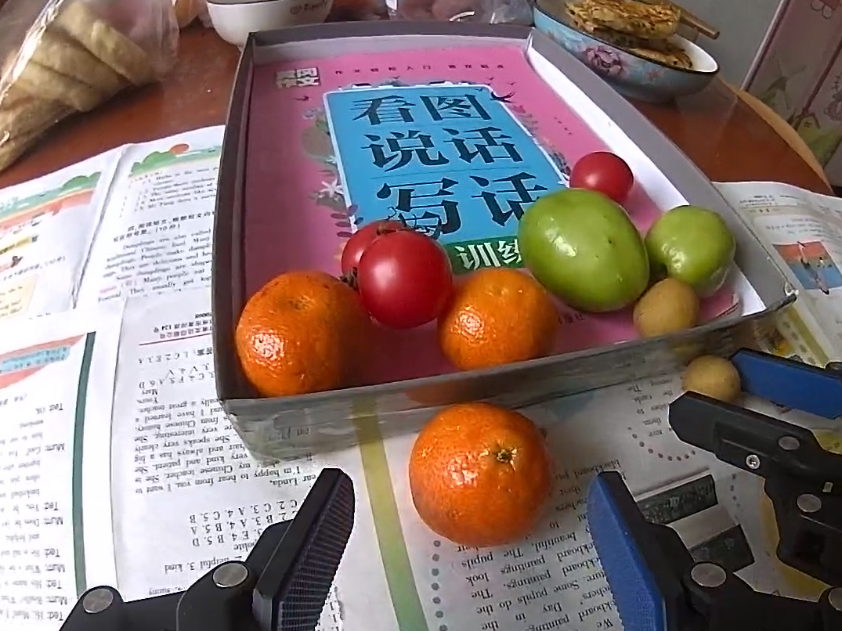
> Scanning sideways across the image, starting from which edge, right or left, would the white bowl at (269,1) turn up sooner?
left
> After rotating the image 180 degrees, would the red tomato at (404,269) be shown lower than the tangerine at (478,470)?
yes
